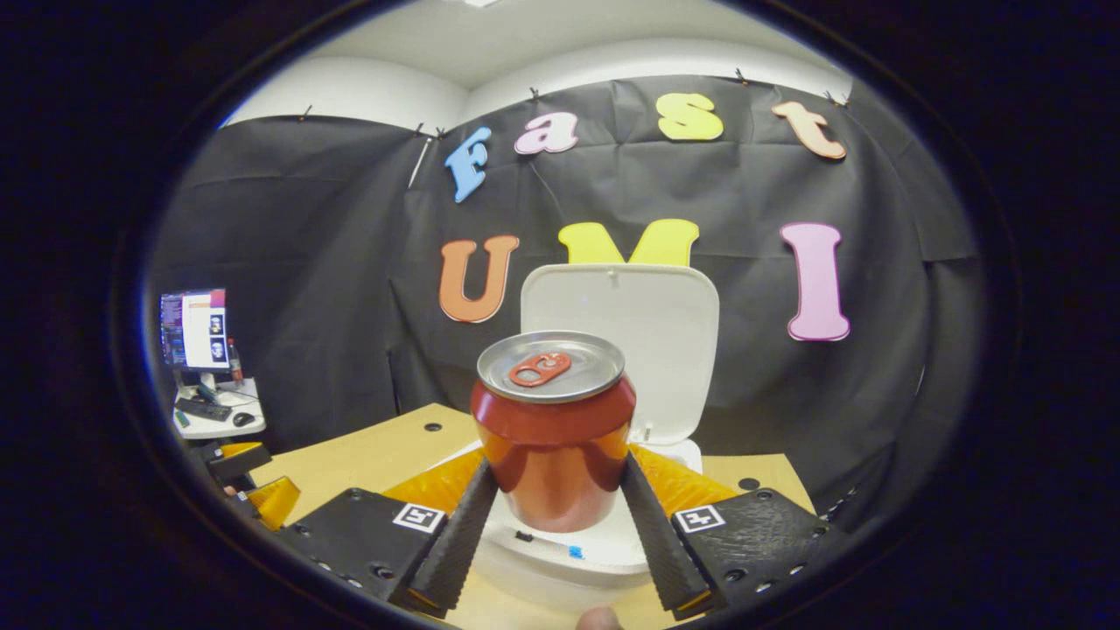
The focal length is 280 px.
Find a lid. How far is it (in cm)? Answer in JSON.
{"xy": [546, 366], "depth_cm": 10.0}
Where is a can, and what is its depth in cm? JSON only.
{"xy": [554, 399], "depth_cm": 8.3}
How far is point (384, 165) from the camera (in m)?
0.84
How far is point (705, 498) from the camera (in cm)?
7.4
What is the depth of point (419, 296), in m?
0.94
